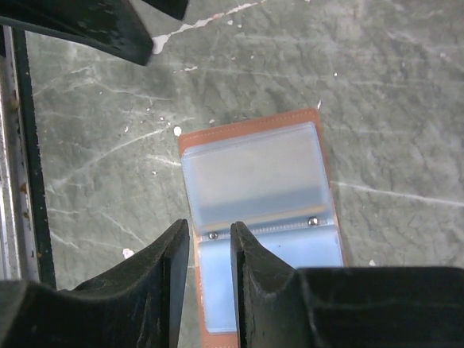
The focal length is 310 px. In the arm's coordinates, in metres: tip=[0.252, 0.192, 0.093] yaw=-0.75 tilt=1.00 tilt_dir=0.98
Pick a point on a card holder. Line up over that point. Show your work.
Card holder: pixel (255, 172)
Spot straight below the gripper: (245, 222)
Error right in the picture ≈ 0.007 m
Error up in the picture ≈ 0.037 m
Picture right, in the arm's axes = (cos(yaw), sin(yaw)) = (cos(-0.75), sin(-0.75)) = (0.732, -0.682)
Picture up, in the arm's axes = (-sin(yaw), cos(yaw)) = (0.682, 0.732)
Move = error right × picture right + error up × picture up = 0.007 × (0.732, -0.682) + 0.037 × (0.682, 0.732) = (0.030, 0.022) m
New position = tip + move = (0.252, 0.192) + (0.030, 0.022) = (0.282, 0.214) m
Length of the move = √(0.030² + 0.022²) = 0.037 m
Already lined up (within 0.02 m)? 0.037 ≥ 0.02, so no
